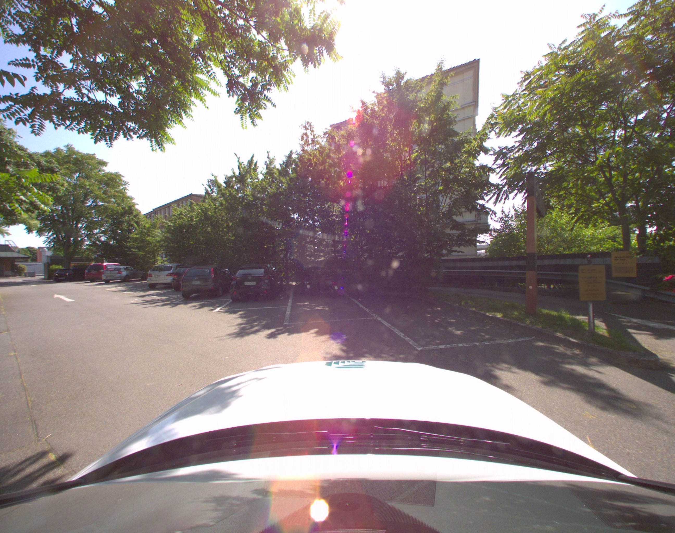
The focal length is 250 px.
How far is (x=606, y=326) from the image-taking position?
4.65 meters

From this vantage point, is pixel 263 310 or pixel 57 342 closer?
pixel 57 342

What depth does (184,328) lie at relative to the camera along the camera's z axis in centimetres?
624

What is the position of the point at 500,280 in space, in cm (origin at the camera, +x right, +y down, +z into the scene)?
(752, 74, 1203)

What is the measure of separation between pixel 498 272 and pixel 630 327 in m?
6.68

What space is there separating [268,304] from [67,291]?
1630 cm

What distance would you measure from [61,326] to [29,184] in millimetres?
4550

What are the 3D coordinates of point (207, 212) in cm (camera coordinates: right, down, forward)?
(-979, -376, 1841)

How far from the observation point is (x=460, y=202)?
9.52 meters

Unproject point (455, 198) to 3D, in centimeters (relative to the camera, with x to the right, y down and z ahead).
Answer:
(372, -216, 832)

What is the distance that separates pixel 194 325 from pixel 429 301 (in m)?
7.20

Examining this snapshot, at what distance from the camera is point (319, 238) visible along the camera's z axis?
1349 cm

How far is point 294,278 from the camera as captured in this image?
46.8 ft

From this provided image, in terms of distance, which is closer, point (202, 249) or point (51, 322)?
point (51, 322)

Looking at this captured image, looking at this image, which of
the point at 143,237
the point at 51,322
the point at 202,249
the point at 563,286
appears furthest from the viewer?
the point at 143,237

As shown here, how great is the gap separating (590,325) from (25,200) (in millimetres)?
10967

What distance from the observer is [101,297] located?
1270cm

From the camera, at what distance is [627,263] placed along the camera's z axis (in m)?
8.30

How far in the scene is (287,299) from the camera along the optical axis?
10.4 meters

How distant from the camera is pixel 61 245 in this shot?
30.7 meters

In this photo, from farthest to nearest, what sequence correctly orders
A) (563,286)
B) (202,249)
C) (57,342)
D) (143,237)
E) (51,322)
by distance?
(143,237) > (202,249) > (563,286) > (51,322) > (57,342)

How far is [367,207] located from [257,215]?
6.97m

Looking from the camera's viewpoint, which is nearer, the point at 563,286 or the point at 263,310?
the point at 263,310
